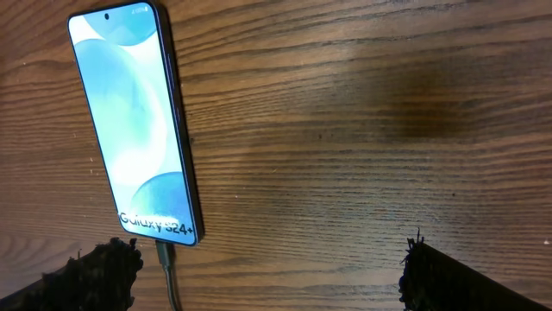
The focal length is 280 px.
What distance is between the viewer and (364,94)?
0.135m

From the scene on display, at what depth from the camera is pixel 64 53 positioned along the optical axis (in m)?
0.195

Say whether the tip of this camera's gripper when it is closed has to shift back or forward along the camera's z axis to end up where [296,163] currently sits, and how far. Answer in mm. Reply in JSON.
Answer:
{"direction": "forward", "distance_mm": 64}

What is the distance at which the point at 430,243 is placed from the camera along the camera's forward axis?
5.72 inches

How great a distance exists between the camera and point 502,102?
11.7 centimetres

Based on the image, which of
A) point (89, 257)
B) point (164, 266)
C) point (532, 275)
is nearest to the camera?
point (89, 257)

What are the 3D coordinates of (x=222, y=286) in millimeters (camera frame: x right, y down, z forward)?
(-39, 100, 211)

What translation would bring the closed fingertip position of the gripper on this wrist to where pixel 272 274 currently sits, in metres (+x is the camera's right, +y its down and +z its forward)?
(-0.001, 0.047, 0.095)

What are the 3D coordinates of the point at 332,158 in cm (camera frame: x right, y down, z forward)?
(3.2, 0.2, 15.0)

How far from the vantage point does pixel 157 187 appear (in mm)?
190

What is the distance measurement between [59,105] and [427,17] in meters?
0.250

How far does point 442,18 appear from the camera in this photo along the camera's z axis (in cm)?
11.5

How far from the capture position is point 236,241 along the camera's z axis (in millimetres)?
192

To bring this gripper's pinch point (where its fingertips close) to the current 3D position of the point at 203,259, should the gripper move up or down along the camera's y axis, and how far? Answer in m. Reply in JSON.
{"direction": "down", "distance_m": 0.044}

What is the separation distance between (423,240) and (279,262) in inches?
3.49

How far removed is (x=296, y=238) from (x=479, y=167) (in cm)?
10.4

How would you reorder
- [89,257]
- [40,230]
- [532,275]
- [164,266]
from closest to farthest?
1. [89,257]
2. [532,275]
3. [164,266]
4. [40,230]

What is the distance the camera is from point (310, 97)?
0.473 feet

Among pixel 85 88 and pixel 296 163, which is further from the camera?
pixel 85 88

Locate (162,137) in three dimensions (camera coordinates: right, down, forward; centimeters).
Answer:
(-7.0, -1.0, 17.5)

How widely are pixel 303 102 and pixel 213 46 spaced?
59 millimetres

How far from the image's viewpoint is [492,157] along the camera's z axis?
12.4 centimetres

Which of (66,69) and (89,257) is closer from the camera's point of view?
(89,257)

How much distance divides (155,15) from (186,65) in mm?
29

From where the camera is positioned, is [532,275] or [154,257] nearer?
[532,275]

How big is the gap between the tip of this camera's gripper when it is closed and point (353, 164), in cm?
7.3
